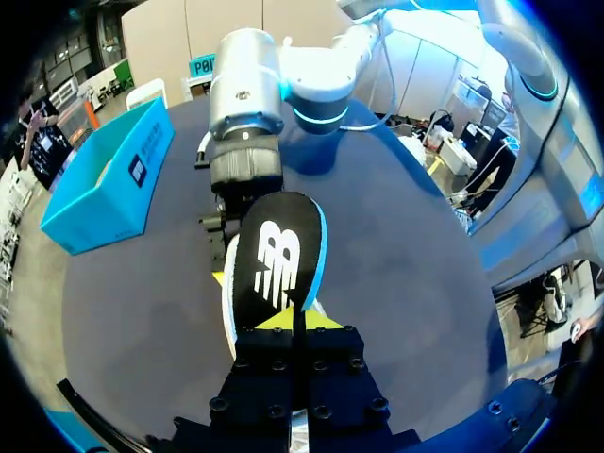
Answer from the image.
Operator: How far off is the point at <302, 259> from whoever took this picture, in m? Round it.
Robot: 0.12
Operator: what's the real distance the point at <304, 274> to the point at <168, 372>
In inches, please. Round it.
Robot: 11
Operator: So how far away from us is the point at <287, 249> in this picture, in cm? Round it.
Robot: 12
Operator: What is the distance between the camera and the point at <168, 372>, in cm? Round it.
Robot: 18
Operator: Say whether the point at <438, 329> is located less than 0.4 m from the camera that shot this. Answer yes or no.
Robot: yes
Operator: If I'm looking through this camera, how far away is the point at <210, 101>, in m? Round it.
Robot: 0.19
